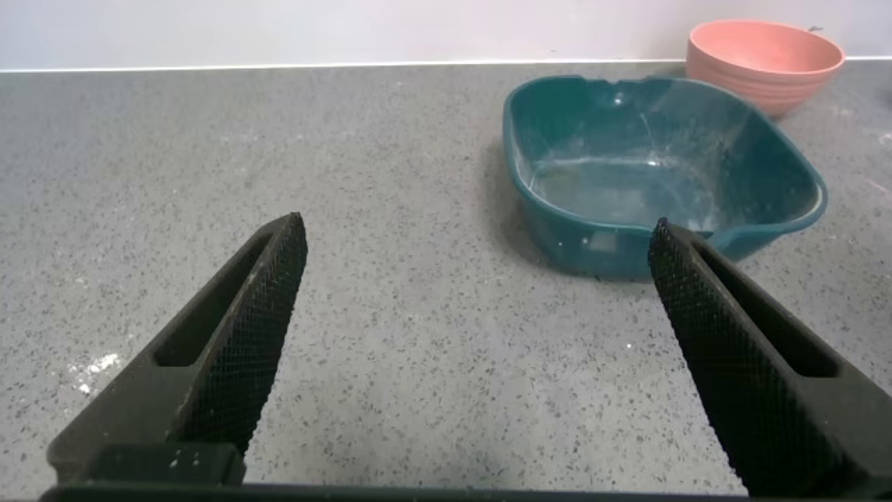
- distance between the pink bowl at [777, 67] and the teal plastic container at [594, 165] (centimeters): 28.5
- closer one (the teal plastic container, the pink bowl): teal plastic container
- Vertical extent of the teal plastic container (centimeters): 7.5
